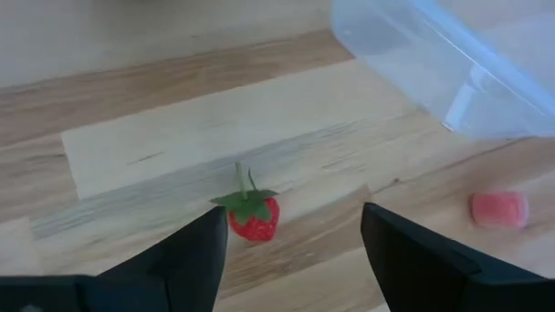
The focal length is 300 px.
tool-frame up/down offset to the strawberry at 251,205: 3.2 centimeters down
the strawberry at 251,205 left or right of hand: left
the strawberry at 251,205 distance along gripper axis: 7.1 centimeters
